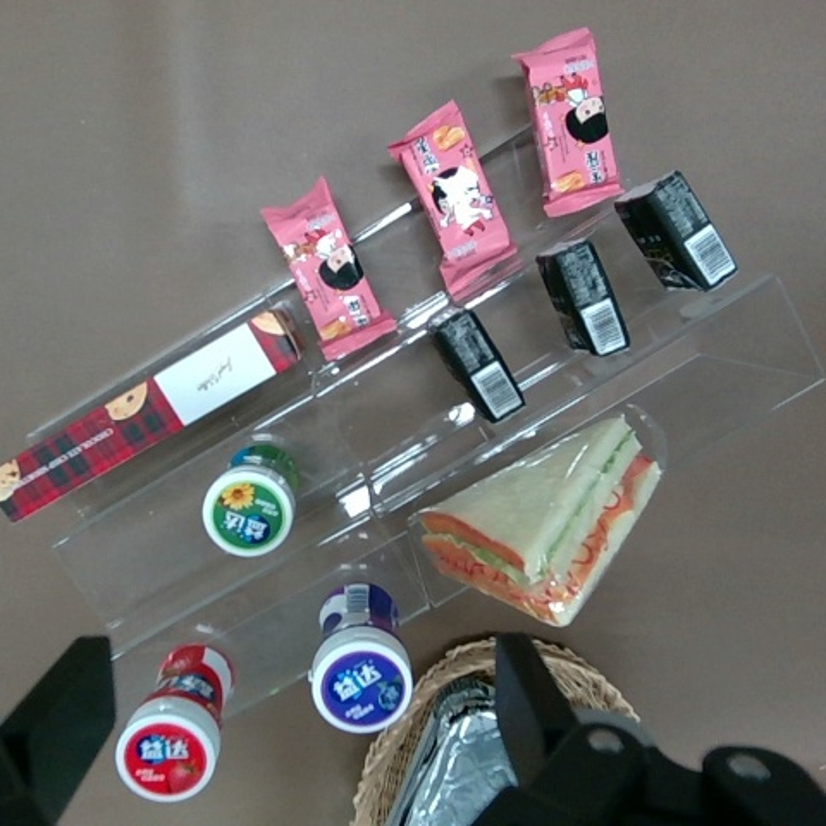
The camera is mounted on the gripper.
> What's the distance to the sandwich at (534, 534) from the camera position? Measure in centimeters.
approx. 33.0 centimeters
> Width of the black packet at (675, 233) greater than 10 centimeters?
no
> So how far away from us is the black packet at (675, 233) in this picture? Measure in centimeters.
approx. 40.1 centimeters
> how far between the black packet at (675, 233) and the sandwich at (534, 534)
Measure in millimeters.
approx. 213 millimeters
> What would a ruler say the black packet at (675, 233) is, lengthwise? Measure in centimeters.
approx. 7.7 centimeters
